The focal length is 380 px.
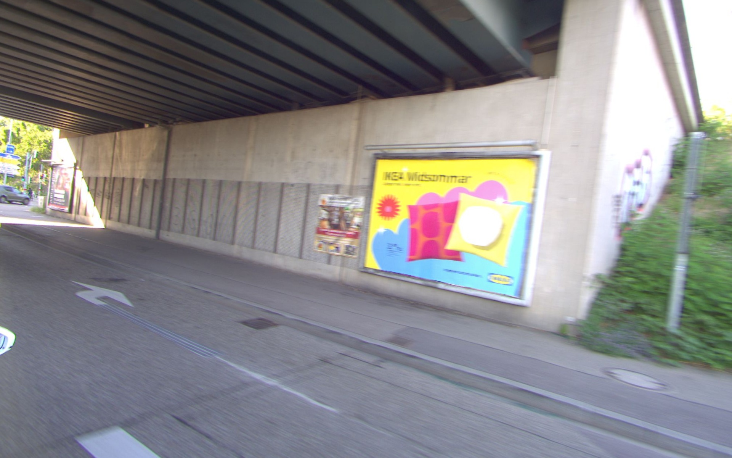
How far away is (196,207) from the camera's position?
13690 millimetres

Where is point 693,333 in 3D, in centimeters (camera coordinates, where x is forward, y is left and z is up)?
(599, -519, -143)

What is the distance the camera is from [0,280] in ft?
21.5

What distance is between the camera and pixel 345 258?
9.56 metres

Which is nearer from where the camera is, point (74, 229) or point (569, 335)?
point (569, 335)

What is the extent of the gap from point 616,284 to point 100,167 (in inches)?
878

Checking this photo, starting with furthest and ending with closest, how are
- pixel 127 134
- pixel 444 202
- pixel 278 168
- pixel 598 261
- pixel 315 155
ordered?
pixel 127 134 → pixel 278 168 → pixel 315 155 → pixel 444 202 → pixel 598 261

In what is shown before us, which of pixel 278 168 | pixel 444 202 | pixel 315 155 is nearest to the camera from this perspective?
pixel 444 202

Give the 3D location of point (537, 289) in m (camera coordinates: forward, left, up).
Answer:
(6.83, -3.08, -0.87)

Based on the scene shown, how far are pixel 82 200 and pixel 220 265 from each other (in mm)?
15191

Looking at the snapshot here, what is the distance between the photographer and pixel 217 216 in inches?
505

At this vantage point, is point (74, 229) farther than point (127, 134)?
No

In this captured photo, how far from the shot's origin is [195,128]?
46.0 feet

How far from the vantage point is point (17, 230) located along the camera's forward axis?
1407cm

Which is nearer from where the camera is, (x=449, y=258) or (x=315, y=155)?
(x=449, y=258)

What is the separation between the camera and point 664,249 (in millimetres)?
7037

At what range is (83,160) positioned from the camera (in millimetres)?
20652

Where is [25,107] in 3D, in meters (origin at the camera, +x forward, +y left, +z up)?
(17.79, 16.19, 5.98)

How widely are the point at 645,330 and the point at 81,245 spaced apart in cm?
1444

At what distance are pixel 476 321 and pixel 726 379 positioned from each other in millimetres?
3435

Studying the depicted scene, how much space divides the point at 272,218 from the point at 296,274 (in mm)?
1937

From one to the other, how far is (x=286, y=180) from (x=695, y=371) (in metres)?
9.60

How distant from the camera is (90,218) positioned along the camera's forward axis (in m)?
19.5
